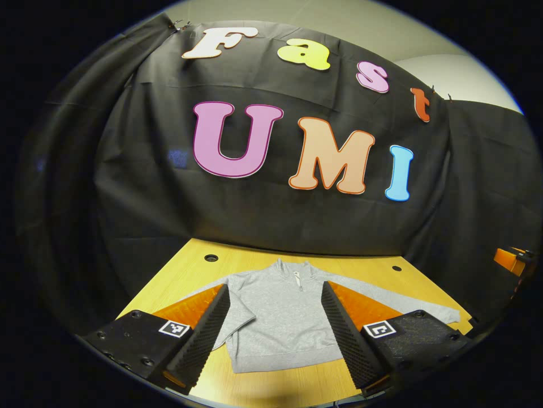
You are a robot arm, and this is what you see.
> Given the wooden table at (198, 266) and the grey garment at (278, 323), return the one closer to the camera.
grey garment
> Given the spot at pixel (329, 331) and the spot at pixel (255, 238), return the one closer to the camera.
spot at pixel (329, 331)
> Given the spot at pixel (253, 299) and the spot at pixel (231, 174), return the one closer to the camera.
spot at pixel (253, 299)
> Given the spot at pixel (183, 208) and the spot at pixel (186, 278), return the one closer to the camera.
spot at pixel (186, 278)
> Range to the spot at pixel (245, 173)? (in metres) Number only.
0.613
